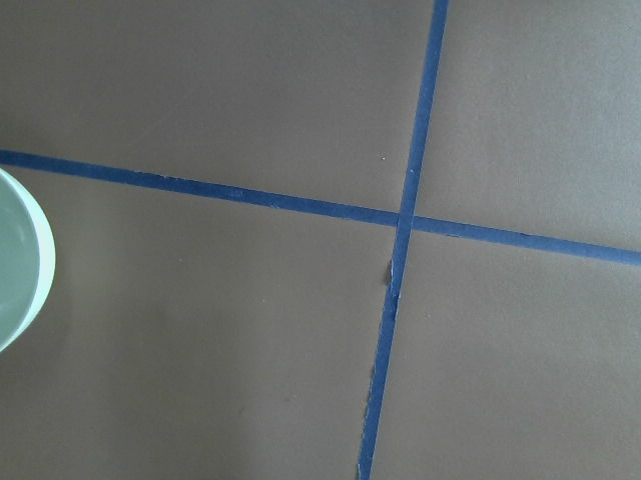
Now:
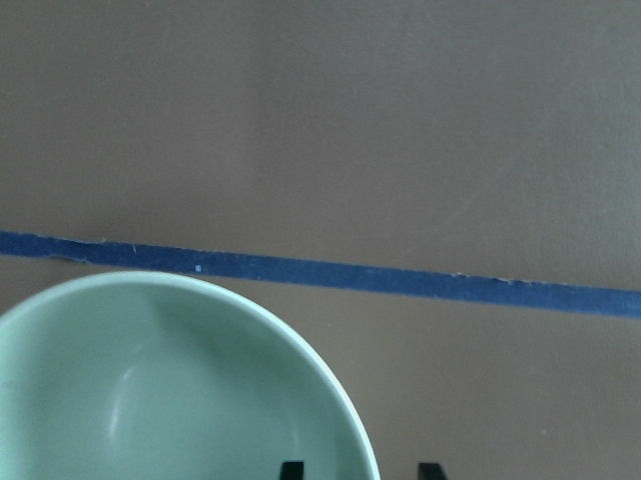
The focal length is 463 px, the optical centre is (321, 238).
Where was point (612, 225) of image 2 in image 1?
[223, 150]
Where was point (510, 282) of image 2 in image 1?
[166, 177]
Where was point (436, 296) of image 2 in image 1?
[125, 182]
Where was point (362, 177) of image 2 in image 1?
[87, 112]
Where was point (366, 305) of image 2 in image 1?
[85, 185]
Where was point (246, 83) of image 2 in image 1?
[22, 51]
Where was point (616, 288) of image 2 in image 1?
[223, 184]
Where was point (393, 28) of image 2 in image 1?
[110, 29]
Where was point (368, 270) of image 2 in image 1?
[87, 165]
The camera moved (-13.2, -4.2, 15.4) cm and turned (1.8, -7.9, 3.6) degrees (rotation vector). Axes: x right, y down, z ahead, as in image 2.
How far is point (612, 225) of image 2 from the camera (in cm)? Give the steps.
Same point in image 1: (223, 150)
Lens distortion: small
Without the rotation = (223, 150) rotated by (-1.8, 7.9, -3.6) degrees = (284, 171)
Parallax in x = 284 - 612 = -328 px
Pixels from centre = 284 - 321 = -37 px
Depth = (focal length · move right - pixels from centre · move ahead) / parallax = (463 · (-13.2) - (-37) · 15.4) / (-328) = (-6111.6 - (-569.8)) / (-328) = -5541.8 / (-328) = 16.9 cm
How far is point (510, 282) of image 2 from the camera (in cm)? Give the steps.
Same point in image 1: (166, 177)
Lens distortion: small
Without the rotation = (166, 177) rotated by (-1.8, 7.9, -3.6) degrees = (232, 201)
Parallax in x = 232 - 510 = -278 px
Pixels from centre = 232 - 321 = -89 px
Depth = (focal length · move right - pixels from centre · move ahead) / parallax = (463 · (-13.2) - (-89) · 15.4) / (-278) = (-6111.6 - (-1370.6)) / (-278) = -4741 / (-278) = 17.1 cm
